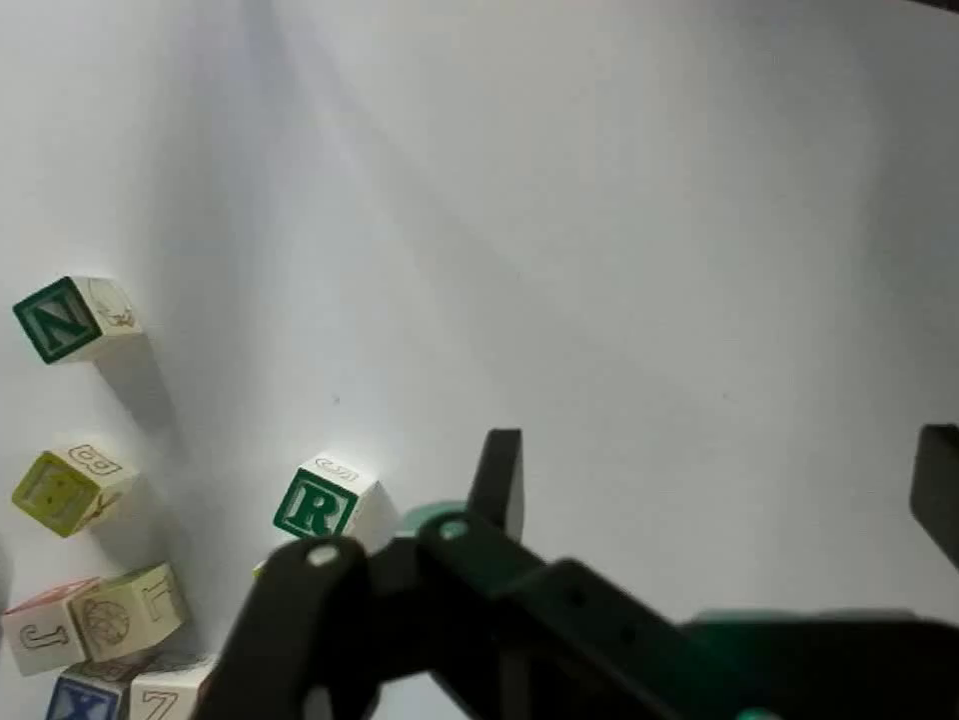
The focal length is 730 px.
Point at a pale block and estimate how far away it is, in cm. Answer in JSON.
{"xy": [128, 611], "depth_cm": 32.8}
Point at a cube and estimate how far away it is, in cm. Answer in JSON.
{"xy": [40, 628], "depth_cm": 32.6}
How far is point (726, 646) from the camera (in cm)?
8.7
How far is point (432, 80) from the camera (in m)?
0.337
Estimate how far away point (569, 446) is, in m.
0.352
